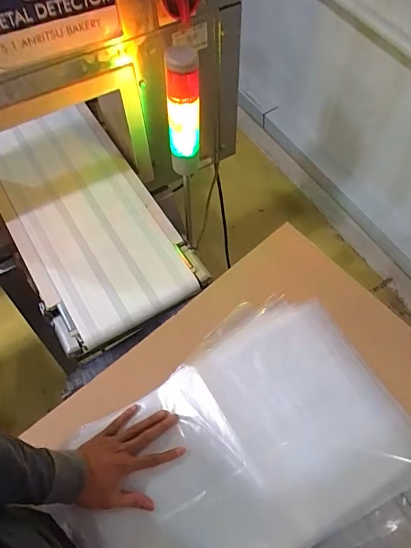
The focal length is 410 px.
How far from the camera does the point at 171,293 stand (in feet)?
2.492

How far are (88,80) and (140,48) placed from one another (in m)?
0.103

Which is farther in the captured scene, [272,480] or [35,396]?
[35,396]

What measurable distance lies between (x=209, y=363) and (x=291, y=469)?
0.204m

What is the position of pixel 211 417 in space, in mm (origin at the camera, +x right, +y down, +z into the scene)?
(9, 225, 622)

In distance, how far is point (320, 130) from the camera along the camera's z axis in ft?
5.648

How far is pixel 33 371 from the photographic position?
140.6 cm

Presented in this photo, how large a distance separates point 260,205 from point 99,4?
116.3 cm

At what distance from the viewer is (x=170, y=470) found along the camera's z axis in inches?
22.82

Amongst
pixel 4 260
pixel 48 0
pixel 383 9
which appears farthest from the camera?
pixel 383 9

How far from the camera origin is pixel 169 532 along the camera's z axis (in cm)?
54.5

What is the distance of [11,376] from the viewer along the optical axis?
141.6 cm

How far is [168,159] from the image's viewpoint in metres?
0.991

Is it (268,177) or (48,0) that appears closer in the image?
(48,0)

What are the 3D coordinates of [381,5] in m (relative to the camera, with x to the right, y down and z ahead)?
(0.477, -0.716, 1.159)

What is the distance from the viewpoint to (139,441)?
59.4 cm

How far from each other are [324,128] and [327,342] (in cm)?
130.0

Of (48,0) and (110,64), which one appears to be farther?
(110,64)

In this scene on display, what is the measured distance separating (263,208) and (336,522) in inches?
53.79

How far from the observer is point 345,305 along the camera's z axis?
0.713 meters

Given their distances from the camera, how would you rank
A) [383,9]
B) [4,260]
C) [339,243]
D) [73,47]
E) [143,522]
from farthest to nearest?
[339,243] > [383,9] > [4,260] > [73,47] > [143,522]

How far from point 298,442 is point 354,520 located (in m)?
0.130

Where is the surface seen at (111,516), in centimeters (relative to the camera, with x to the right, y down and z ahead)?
(-12.9, 33.6, 54.7)
